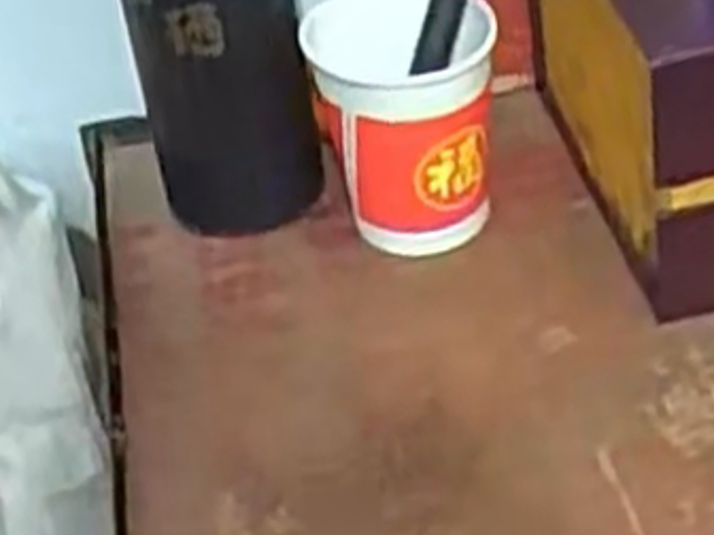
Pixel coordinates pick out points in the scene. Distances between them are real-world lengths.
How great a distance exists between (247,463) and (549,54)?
0.23 m

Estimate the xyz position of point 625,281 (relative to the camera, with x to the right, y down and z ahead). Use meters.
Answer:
(0.099, 0.005, 0.563)

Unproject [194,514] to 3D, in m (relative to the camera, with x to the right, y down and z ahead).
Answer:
(-0.050, 0.077, 0.495)

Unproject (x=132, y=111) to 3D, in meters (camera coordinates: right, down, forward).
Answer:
(-0.092, -0.065, 0.646)

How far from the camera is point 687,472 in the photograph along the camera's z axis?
483 millimetres

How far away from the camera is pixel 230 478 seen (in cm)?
50.4

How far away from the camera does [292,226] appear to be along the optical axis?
1.989ft

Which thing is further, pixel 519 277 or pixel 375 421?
pixel 519 277

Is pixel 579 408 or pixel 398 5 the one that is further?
pixel 398 5

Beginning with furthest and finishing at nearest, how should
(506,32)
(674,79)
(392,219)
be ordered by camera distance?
(506,32) → (392,219) → (674,79)

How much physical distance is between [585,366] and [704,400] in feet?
0.15

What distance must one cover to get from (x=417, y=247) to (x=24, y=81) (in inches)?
7.54

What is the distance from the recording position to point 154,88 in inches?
23.02

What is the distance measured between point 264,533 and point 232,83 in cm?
18.1

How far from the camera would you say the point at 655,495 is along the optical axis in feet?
1.57

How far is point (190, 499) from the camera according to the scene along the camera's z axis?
500mm

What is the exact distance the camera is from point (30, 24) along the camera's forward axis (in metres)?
0.64

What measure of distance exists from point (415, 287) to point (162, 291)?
0.313 feet

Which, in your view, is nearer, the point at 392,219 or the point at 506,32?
the point at 392,219

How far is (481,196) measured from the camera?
58.3 cm

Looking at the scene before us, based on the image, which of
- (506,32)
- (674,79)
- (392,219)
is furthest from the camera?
(506,32)

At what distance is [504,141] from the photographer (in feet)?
2.14

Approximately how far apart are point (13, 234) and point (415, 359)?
165 mm
